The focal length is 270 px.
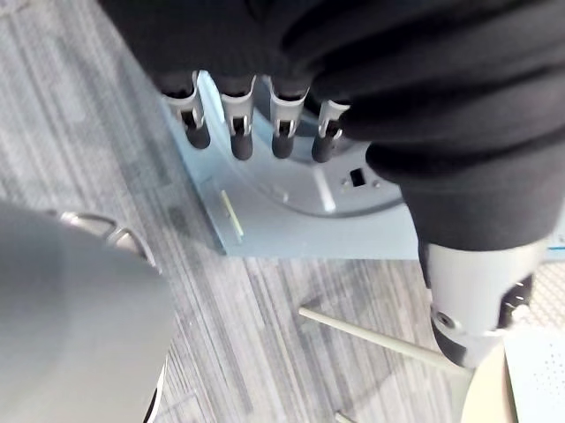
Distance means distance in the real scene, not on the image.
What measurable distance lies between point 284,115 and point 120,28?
118mm

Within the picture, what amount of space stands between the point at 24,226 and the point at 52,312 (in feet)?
0.14

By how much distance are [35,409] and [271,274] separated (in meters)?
0.59

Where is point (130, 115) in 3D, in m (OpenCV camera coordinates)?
(-0.328, -0.214, 0.550)

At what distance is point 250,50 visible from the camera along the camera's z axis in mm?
62

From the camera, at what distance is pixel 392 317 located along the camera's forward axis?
36.51 inches

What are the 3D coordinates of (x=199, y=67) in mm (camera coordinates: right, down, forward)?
(-25, -42, 74)

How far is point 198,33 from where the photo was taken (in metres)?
0.06

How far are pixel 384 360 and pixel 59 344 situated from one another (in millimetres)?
969

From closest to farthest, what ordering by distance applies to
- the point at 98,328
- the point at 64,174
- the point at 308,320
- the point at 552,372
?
the point at 98,328 → the point at 552,372 → the point at 64,174 → the point at 308,320

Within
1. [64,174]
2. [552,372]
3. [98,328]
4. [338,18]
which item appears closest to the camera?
[338,18]

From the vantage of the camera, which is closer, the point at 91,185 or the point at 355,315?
the point at 91,185

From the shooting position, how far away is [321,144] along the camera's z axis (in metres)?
0.22

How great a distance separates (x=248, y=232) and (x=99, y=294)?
37.1cm

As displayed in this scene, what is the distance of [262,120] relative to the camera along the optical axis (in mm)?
351

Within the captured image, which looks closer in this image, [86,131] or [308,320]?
[86,131]

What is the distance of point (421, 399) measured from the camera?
955 mm

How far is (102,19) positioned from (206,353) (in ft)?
2.39

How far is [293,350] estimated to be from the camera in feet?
2.26

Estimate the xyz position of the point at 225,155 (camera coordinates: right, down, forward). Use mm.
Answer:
(-110, -111, 459)

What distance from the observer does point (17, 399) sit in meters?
0.09

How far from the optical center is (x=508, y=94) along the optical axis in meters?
0.06
